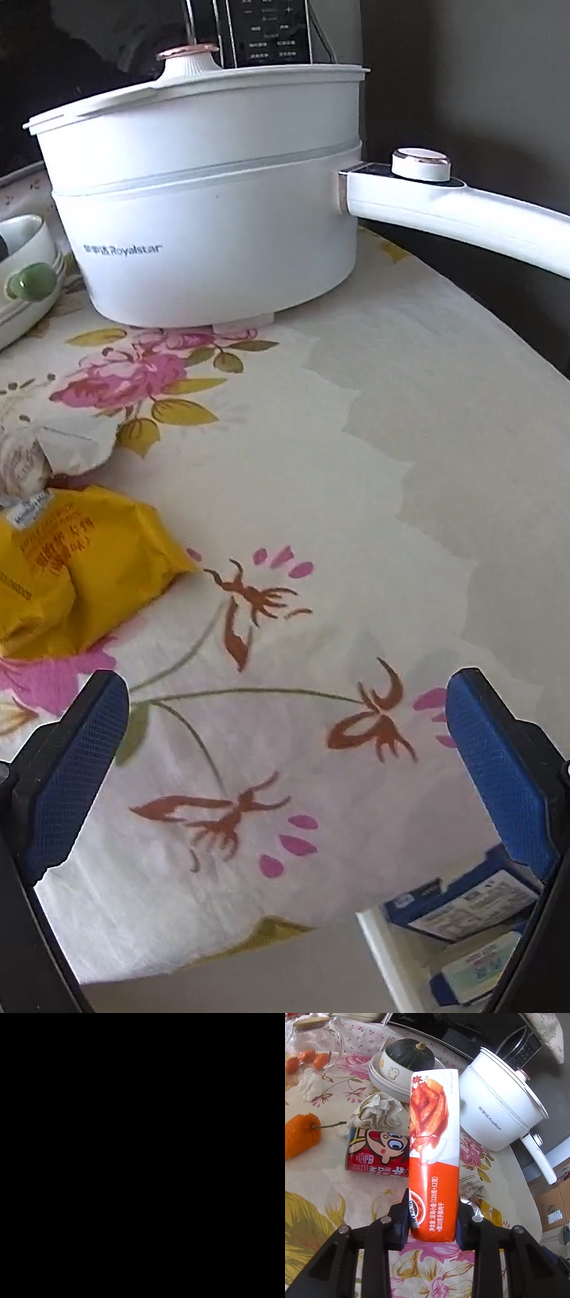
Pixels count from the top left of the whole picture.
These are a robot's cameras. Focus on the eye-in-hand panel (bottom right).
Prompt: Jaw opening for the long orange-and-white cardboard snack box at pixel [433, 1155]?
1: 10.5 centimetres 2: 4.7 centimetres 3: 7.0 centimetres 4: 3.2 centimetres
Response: 4

